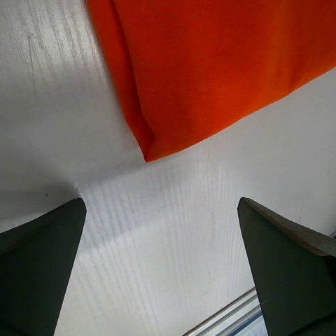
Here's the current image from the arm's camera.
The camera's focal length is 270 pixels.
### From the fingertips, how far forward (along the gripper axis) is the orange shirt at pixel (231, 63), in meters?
roughly 0.047 metres

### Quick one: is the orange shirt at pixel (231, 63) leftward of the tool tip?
nope

